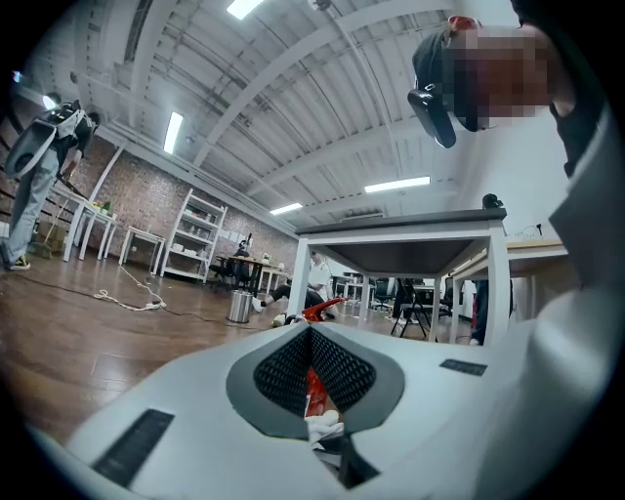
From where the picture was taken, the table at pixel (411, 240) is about 1.3 feet away.
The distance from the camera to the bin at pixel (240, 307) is 4.3 feet.
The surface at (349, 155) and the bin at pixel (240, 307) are 10.2 feet apart.
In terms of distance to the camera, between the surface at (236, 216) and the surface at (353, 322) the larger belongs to the surface at (236, 216).
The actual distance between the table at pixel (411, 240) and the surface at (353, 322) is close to 7.2 feet.
